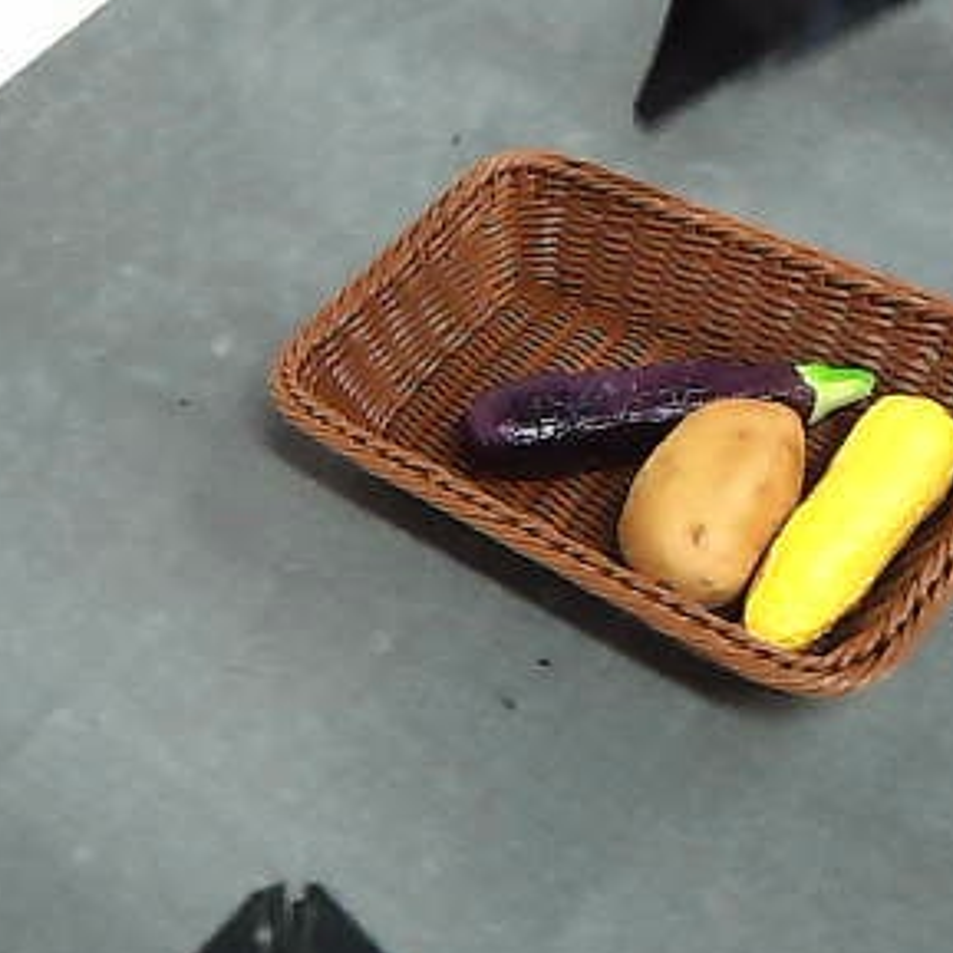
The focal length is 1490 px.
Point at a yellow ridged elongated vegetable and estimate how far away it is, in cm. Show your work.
Position in the image: (898, 463)
Edge pixels: (813, 495), (893, 553)
Span in pixels = √((893 − 813)² + (553 − 495)²) = 99 px
True span ≈ 3.6 cm
Distance from the camera = focal length × true span / span in pixels = 1490 × 3.6 / 99 = 54.2 cm
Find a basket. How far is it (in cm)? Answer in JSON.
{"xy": [552, 265], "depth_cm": 72.9}
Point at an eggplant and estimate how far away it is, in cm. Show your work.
Position in the image: (552, 423)
Edge pixels: (462, 433), (872, 391)
Span in pixels = √((872 − 462)² + (433 − 391)²) = 412 px
True span ≈ 17.1 cm
Distance from the camera = focal length × true span / span in pixels = 1490 × 17.1 / 412 = 61.8 cm
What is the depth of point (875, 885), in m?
0.54
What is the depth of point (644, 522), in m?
0.58
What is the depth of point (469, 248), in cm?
70.8
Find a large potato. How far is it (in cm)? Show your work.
Position in the image: (713, 489)
Edge pixels: (655, 453), (775, 527)
Span in pixels = √((775 − 655)² + (527 − 453)²) = 141 px
True span ≈ 5.5 cm
Distance from the camera = focal length × true span / span in pixels = 1490 × 5.5 / 141 = 58.1 cm
